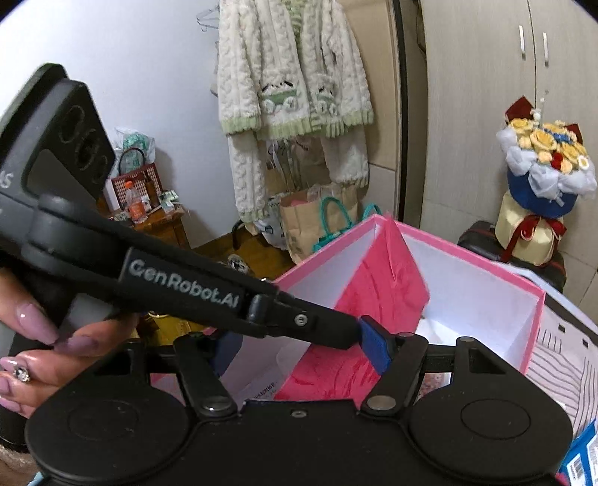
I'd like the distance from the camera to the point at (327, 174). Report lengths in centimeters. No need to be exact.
roughly 129 cm
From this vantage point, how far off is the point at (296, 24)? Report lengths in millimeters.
roughly 677 mm
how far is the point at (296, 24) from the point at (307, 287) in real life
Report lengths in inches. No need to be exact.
roughly 36 in
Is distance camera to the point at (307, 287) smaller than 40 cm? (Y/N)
Y
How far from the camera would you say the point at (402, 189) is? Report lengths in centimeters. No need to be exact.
roughly 74 cm
